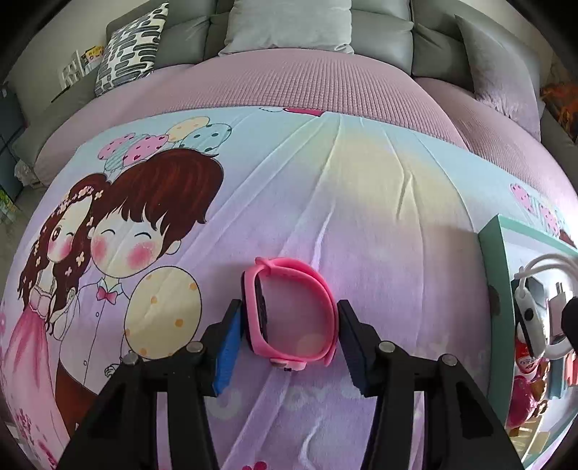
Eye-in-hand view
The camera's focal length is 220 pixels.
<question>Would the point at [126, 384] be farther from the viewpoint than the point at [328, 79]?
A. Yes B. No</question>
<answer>B</answer>
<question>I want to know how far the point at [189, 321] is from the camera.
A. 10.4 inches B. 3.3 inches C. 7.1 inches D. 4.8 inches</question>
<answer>D</answer>
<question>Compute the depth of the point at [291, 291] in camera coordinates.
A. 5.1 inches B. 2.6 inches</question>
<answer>A</answer>
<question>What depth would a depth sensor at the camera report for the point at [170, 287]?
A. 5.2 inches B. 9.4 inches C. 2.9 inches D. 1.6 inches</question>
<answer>A</answer>
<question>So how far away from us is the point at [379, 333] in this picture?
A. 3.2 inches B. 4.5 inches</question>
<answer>B</answer>
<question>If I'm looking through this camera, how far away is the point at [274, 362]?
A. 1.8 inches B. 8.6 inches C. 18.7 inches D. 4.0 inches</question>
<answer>D</answer>
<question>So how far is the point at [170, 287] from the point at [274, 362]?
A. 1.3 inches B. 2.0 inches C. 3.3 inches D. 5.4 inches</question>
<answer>C</answer>
